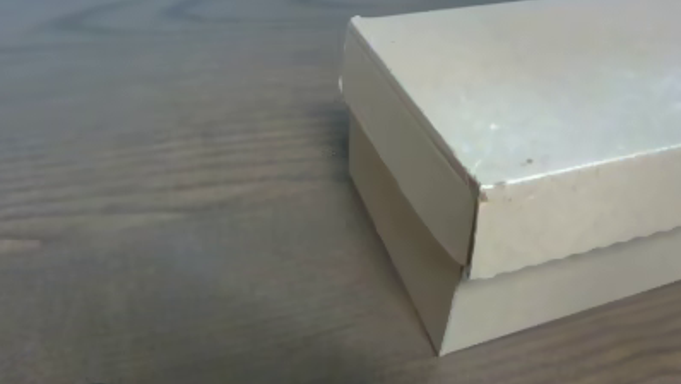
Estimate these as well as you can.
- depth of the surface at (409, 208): 250mm
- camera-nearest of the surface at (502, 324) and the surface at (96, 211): the surface at (502, 324)
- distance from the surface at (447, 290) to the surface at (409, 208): 44mm
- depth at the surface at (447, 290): 224mm
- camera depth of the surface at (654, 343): 253mm
